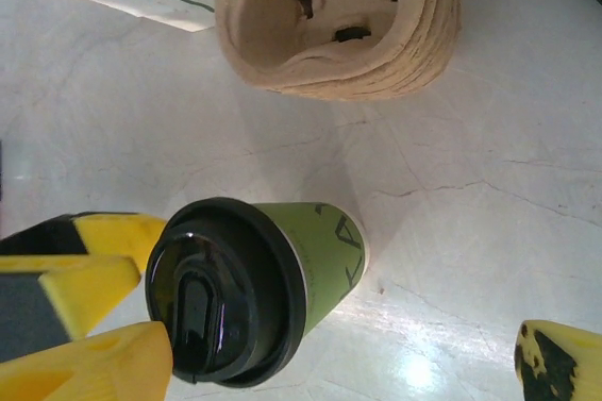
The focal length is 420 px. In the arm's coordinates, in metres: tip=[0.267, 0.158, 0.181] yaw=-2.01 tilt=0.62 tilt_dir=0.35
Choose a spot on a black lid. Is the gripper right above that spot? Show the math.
Black lid: at (226, 285)
Going straight down, the gripper lands at: (472, 234)
Gap right in the image ≈ -0.076 m
Gap up in the image ≈ -0.008 m
Image right, in the arm's axes = (cos(yaw), sin(yaw)) = (cos(-2.01), sin(-2.01)) = (-0.425, -0.905)
Image up, in the arm's axes = (-sin(yaw), cos(yaw)) = (0.905, -0.425)
Move = gap right * image right + gap up * image up = -0.076 * (-0.425, -0.905) + (-0.008) * (0.905, -0.425) = (0.025, 0.072) m
Goal = tip + move = (0.267, 0.158) + (0.025, 0.072) = (0.292, 0.230) m
Distance to move = sqrt(0.025^2 + 0.072^2) = 0.076 m
Lined up (within 0.02 m)? 0.076 >= 0.02, so no
